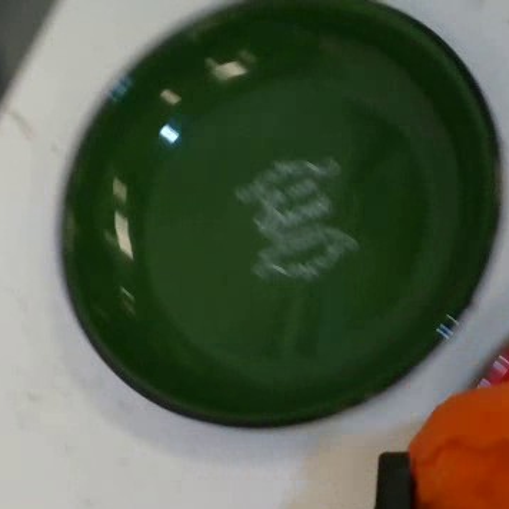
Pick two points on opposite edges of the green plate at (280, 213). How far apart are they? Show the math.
Physical size ≈ 21.9 cm
Edges: (65, 213), (498, 213)
Size in pixels = 498 - 65 = 433 px
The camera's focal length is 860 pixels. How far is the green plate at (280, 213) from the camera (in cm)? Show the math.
Depth = focal length × physical size / size in pixels = 860 × 21.9 / 433 = 43.5 cm
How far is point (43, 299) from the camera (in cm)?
47.1
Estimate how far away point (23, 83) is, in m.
0.498
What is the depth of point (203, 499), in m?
0.433
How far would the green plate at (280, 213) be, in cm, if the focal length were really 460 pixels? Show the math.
Depth = focal length × physical size / size in pixels = 460 × 21.9 / 433 = 23.3 cm
